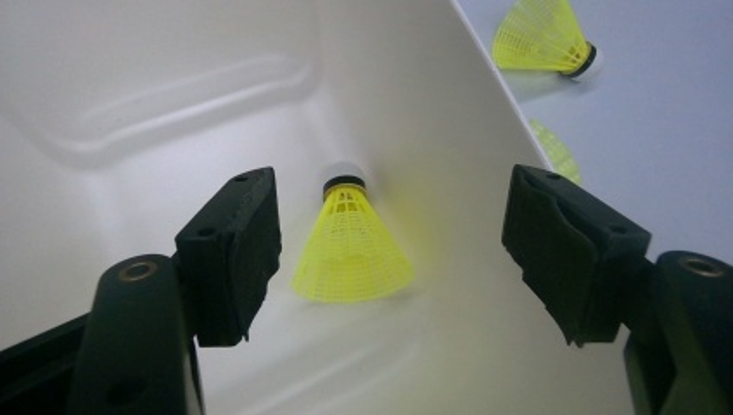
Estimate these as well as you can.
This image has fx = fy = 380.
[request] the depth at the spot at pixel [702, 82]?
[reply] 331 millimeters or so.
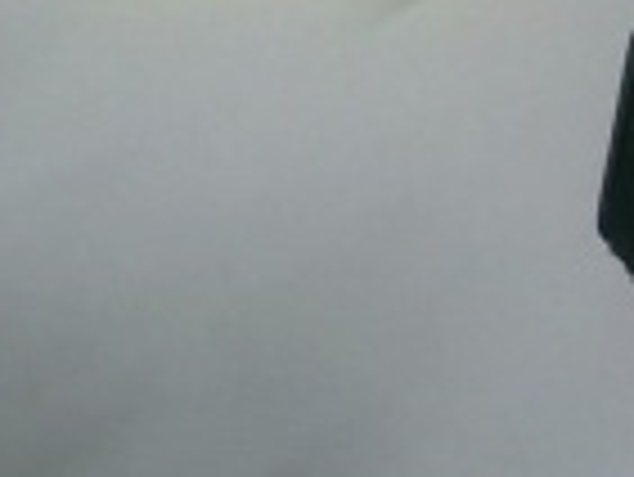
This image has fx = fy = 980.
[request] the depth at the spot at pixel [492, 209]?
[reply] 224 millimeters or so.
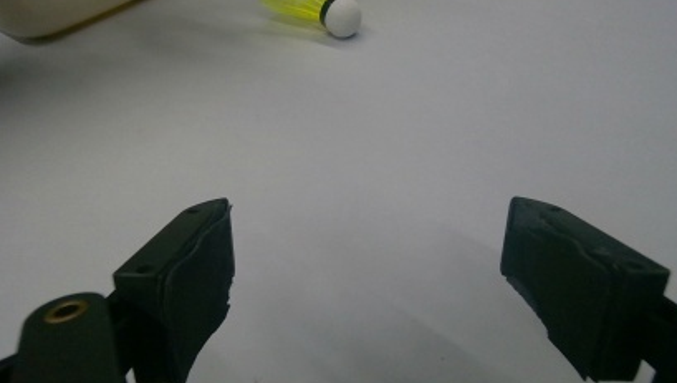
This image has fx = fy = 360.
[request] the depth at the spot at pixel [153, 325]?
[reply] 63 millimeters or so.
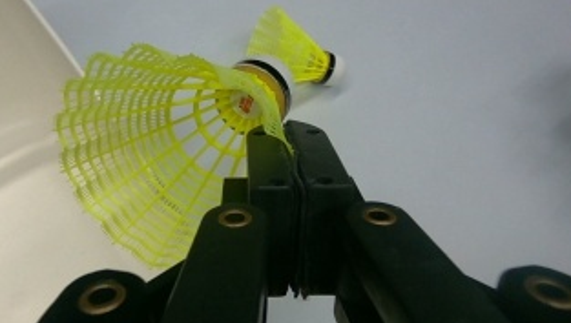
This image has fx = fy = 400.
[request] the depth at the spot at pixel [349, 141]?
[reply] 337 millimeters or so.
